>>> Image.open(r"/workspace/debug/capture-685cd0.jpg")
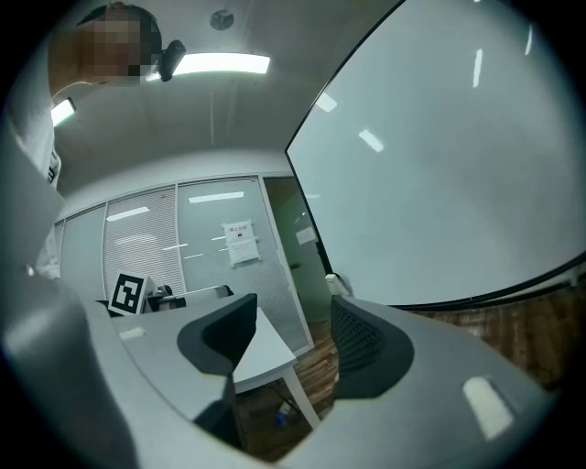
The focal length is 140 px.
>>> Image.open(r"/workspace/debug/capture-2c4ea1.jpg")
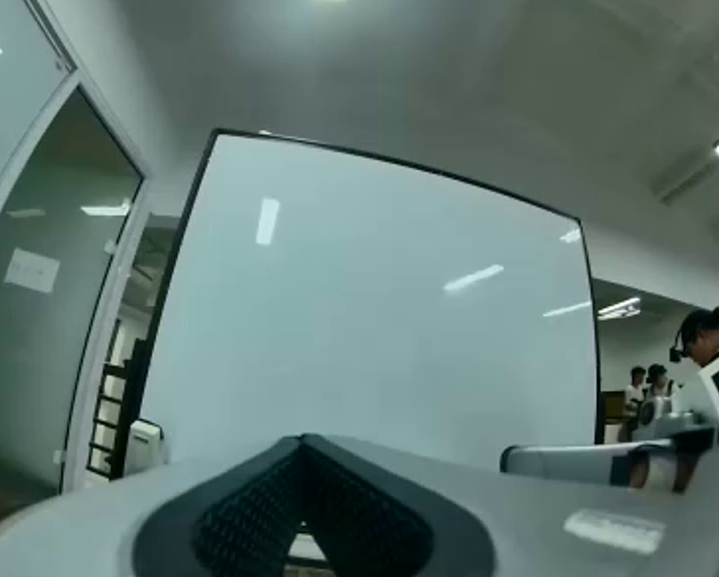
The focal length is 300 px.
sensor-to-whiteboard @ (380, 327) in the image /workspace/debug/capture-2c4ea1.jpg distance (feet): 2.1
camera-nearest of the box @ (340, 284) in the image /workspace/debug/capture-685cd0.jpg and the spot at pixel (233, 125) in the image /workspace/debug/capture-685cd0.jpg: box @ (340, 284) in the image /workspace/debug/capture-685cd0.jpg
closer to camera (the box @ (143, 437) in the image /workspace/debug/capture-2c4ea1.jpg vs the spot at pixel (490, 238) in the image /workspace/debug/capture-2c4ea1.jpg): box @ (143, 437) in the image /workspace/debug/capture-2c4ea1.jpg
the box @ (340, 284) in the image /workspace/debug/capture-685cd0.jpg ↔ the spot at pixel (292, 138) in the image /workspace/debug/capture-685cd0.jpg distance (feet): 2.5
